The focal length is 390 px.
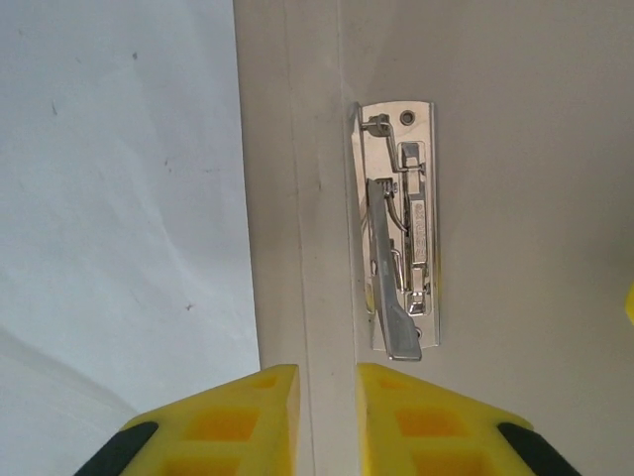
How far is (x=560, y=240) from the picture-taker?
0.16 meters

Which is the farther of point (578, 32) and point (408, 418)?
point (578, 32)

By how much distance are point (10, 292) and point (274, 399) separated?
5.66 inches

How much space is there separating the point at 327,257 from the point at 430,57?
0.296ft

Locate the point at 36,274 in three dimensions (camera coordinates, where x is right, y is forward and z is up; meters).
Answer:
(-0.115, 0.155, -0.014)

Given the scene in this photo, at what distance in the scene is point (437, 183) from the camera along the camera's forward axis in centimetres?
15.9

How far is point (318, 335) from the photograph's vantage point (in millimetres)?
163

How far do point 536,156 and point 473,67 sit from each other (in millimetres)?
45

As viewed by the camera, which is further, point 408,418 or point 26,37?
point 26,37

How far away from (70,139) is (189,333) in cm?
9.0

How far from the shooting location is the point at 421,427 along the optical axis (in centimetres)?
7.1

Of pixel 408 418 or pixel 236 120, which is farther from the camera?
pixel 236 120

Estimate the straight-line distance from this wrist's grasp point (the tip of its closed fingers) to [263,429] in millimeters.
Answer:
33

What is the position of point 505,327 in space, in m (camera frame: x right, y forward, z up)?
(0.079, 0.167, -0.038)

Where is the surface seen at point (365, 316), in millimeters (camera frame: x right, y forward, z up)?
(18, 163, -33)

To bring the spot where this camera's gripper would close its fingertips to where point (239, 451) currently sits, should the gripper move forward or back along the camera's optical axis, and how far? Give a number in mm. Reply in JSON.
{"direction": "back", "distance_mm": 36}

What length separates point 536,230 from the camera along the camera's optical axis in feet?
0.54

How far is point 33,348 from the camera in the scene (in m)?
0.16

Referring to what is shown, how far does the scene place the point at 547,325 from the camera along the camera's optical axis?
16.8 cm

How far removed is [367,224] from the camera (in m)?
0.16

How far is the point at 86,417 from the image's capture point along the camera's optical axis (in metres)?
0.16

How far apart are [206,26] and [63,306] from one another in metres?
0.12

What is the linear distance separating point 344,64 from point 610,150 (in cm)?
11.7

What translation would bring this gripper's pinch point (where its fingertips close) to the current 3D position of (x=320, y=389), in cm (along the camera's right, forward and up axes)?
(-0.2, 7.2, -2.9)

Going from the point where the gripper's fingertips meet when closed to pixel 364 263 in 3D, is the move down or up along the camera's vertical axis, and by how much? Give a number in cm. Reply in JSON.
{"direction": "up", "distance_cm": 2.5}
